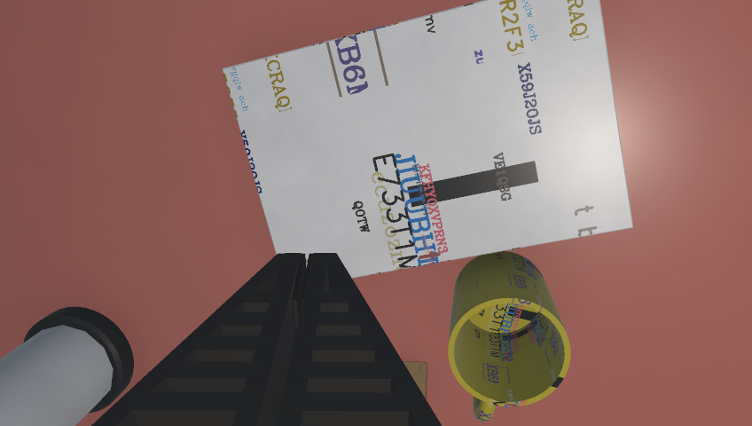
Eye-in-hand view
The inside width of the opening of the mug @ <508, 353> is 6.5 cm.
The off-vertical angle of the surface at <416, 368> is 38°.
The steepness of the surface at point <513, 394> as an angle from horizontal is 89°.
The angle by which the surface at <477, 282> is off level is 89°.
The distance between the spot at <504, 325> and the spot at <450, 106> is 17.5 cm.
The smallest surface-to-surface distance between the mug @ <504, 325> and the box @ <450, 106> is 1.2 cm.
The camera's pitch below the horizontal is 73°.
